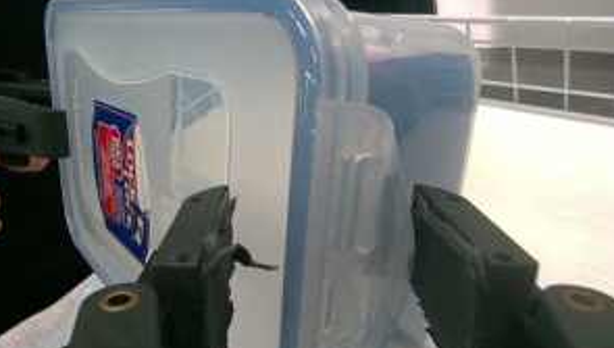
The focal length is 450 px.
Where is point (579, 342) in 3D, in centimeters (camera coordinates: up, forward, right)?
(-2.2, 6.0, 3.6)

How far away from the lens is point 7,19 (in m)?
0.890

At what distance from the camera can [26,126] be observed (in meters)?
0.208

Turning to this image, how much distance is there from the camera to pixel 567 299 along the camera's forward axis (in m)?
0.070

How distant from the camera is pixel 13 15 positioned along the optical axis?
89.5cm

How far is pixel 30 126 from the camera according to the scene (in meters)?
0.208

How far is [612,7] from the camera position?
4.824 feet

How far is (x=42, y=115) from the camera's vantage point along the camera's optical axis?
0.683 feet

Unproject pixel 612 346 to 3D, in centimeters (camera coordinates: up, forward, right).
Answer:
(-2.3, 6.0, 4.0)

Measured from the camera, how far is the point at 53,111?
0.213 metres

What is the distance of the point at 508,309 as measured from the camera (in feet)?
0.241

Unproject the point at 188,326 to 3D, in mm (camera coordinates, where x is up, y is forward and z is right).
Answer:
(-24, 69, -19)
